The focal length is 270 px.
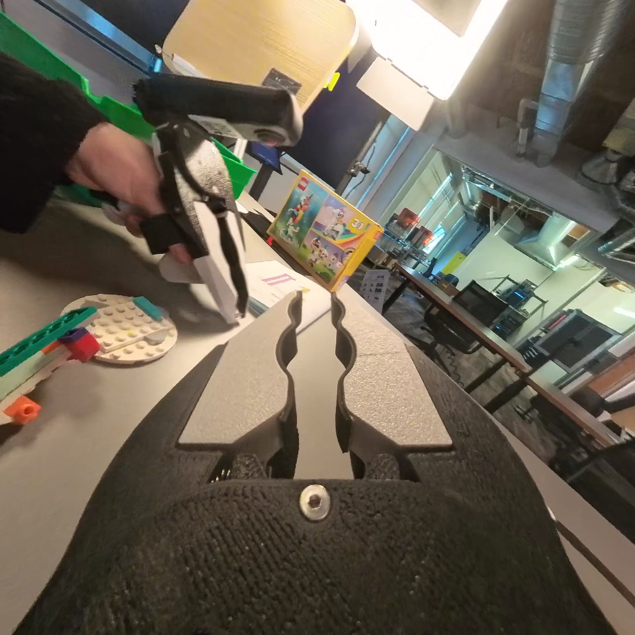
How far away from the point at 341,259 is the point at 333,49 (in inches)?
12.87

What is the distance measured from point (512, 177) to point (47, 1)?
5278 mm

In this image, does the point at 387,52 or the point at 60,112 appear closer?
the point at 60,112

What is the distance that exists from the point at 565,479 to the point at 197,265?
6.706 ft

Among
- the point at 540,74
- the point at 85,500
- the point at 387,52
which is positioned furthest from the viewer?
the point at 540,74

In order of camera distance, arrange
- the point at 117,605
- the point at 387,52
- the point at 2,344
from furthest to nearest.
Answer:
the point at 387,52, the point at 2,344, the point at 117,605

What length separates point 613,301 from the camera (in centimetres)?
457.3

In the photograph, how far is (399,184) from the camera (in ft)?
16.238

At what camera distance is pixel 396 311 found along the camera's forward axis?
4.178 meters

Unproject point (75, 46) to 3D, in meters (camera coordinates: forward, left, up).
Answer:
(1.828, 1.660, 1.859)

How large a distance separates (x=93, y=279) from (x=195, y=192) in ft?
0.327

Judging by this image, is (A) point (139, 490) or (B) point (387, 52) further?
(B) point (387, 52)

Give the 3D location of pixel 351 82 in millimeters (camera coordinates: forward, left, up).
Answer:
(1717, -218, 1517)

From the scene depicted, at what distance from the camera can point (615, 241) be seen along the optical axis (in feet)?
12.418

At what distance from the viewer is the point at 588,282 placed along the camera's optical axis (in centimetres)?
454.4

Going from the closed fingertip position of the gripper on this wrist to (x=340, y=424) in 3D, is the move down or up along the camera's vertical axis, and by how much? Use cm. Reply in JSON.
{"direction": "down", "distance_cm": 10.0}

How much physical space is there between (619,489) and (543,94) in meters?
3.485

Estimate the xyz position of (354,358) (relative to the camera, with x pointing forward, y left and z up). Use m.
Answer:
(0.090, -0.012, -0.014)

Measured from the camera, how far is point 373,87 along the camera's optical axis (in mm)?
618

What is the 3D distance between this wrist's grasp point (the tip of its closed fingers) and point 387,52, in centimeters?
72.4

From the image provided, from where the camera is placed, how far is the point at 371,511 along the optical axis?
0.160 ft

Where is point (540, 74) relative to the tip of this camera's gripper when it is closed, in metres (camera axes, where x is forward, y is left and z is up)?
(2.865, -2.524, 2.735)

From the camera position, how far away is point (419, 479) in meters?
0.058

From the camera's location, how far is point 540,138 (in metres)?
3.345

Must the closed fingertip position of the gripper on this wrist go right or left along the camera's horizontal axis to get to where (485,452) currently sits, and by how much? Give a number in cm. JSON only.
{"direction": "right", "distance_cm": 3.9}

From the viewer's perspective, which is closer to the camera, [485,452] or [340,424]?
[485,452]

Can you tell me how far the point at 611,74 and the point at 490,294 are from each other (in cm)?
231.3
